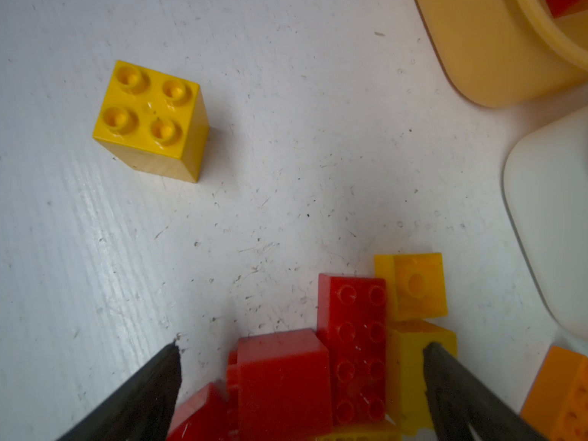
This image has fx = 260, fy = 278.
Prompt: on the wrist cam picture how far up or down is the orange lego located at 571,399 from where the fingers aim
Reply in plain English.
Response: For the arm to point straight at the orange lego located at 571,399, its up/down shift in the gripper's own frame is 7.5 cm down.

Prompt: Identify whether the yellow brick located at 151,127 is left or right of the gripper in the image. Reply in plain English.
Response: Aligning the TCP with the yellow brick located at 151,127 requires a shift to the left.

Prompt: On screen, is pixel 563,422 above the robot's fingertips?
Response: No.

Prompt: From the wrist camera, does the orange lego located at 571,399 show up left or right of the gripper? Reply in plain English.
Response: In this image, the orange lego located at 571,399 sits on the gripper's right.

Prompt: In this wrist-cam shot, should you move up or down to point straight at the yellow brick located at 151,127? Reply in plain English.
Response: For the fingers to point right at the yellow brick located at 151,127, the wrist-cam view says move up.

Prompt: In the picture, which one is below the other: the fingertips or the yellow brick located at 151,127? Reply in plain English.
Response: In the picture, the fingertips are below the yellow brick located at 151,127.

